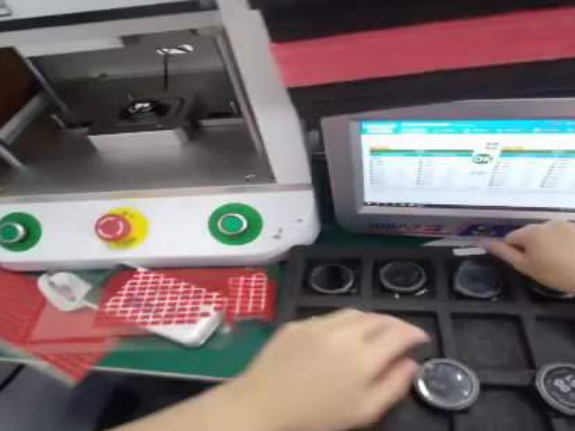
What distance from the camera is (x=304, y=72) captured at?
0.919ft

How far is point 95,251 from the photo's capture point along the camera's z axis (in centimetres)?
50.5

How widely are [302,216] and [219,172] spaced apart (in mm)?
128

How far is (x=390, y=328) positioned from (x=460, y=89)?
8.44 inches

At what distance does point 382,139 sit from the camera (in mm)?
363

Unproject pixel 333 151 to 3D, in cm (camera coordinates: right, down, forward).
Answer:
(3.9, -7.2, 38.3)

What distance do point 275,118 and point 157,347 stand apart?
31.1cm

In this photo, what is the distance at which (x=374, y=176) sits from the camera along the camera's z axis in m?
0.407

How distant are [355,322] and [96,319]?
0.291 m

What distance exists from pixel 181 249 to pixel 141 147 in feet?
0.562

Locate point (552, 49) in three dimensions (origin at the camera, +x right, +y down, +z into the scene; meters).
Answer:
(0.154, -0.128, 0.254)

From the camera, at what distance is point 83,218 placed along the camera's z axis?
0.519 meters

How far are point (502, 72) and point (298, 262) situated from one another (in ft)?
0.923

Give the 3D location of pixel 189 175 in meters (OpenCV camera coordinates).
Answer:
(-0.114, -0.062, 0.521)

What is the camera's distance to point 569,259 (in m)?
0.336

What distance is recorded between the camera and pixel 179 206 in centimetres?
49.0

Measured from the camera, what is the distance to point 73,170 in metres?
0.544

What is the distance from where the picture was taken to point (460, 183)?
0.394 metres
